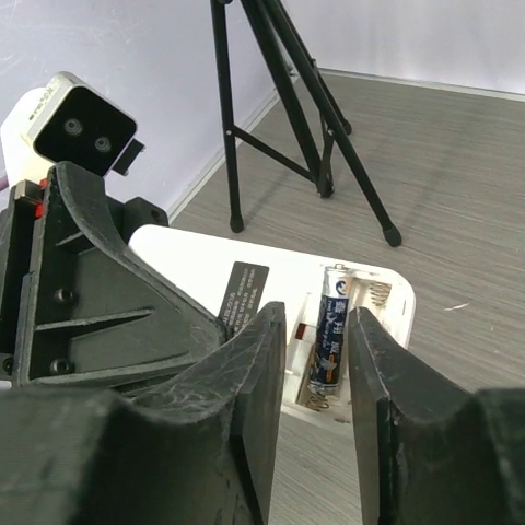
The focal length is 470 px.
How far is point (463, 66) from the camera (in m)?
0.69
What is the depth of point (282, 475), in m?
0.44
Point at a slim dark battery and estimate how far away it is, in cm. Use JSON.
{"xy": [337, 279], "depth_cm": 15.5}
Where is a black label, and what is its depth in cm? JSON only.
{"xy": [249, 273], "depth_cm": 17.3}
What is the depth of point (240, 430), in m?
0.08
